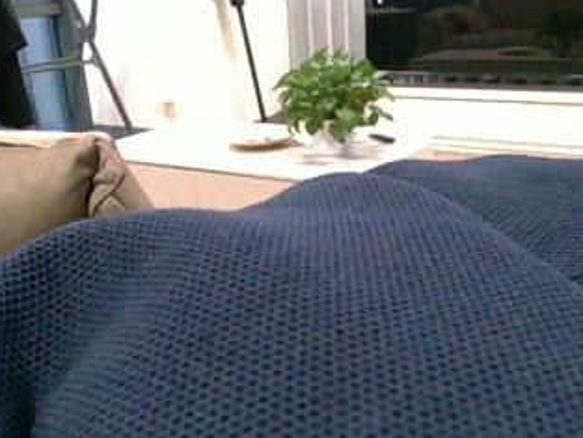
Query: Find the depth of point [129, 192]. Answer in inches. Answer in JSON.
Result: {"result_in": 28.4}
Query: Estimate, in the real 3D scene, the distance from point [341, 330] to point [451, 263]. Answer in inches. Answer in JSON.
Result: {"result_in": 0.5}
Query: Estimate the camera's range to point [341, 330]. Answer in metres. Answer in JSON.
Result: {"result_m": 0.063}
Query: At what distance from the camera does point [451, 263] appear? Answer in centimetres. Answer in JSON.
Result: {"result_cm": 7.0}
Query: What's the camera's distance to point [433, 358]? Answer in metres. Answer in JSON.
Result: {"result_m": 0.061}
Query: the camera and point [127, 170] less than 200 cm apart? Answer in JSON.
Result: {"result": true}
